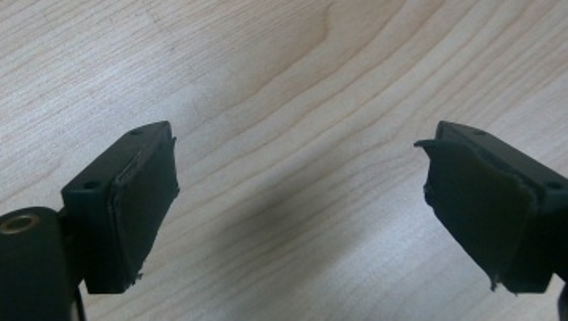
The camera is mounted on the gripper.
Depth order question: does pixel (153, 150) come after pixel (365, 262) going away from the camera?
No
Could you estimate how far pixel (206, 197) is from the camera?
Roughly 14.2 cm
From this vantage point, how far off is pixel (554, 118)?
Roughly 15.6 cm
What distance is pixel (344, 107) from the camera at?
Roughly 15.1 cm
